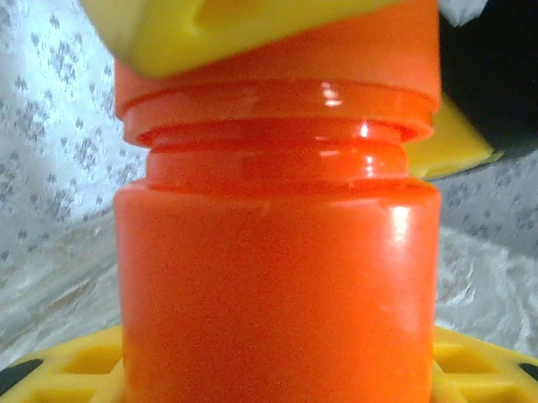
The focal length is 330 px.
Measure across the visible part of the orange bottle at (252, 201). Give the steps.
Physical size ~ 5.3 cm
Edges: (115, 201), (439, 201)
Apparent size = 439 - 115 = 324 px
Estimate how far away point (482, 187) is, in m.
0.579
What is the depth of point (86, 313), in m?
0.372
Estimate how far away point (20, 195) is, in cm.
43.6
